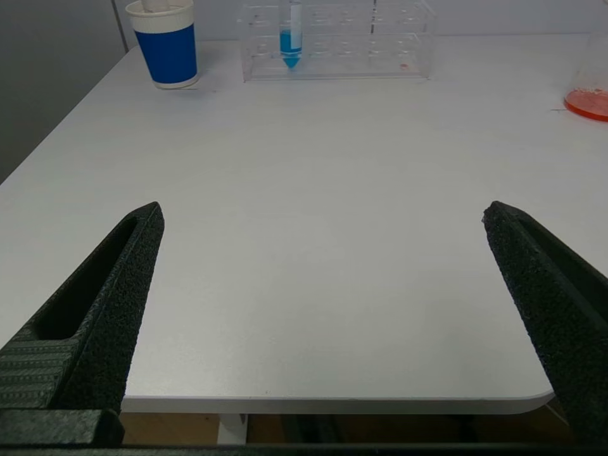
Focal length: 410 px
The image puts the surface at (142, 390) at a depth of 21.7 centimeters.
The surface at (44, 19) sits 66.6 centimeters from the camera.
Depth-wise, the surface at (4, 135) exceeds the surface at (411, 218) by 51.4 centimeters.
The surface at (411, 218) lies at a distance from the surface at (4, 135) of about 89.8 centimeters.
